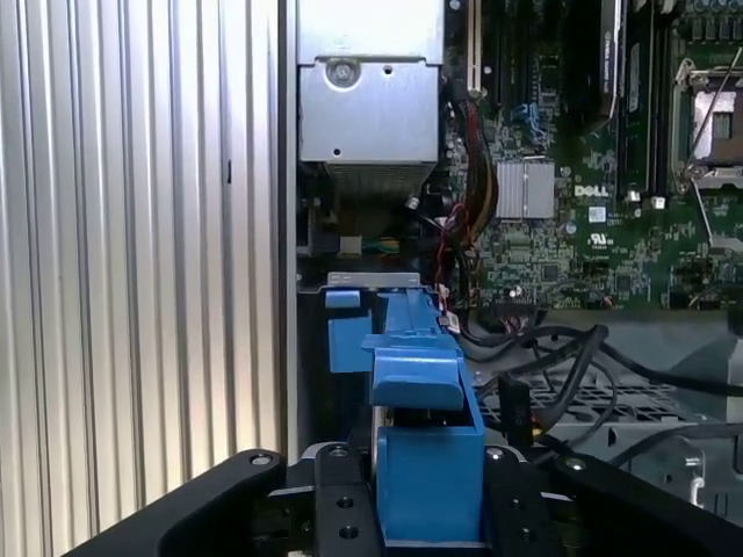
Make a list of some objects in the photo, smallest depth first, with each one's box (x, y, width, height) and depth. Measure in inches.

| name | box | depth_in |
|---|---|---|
| black cable | [538, 325, 70, 107] | 6.8 |
| silver metal power supply | [298, 0, 147, 197] | 8.1 |
| black cable | [608, 422, 135, 46] | 9.6 |
| black cable | [533, 362, 86, 103] | 11.2 |
| black cable | [442, 75, 57, 159] | 11.3 |
| black cable | [536, 326, 207, 72] | 11.8 |
| silver heat sink | [496, 160, 60, 60] | 13.6 |
| black cable | [459, 309, 58, 53] | 13.9 |
| black cable | [471, 326, 90, 37] | 14.0 |
| green computer motherboard | [478, 0, 265, 310] | 14.1 |

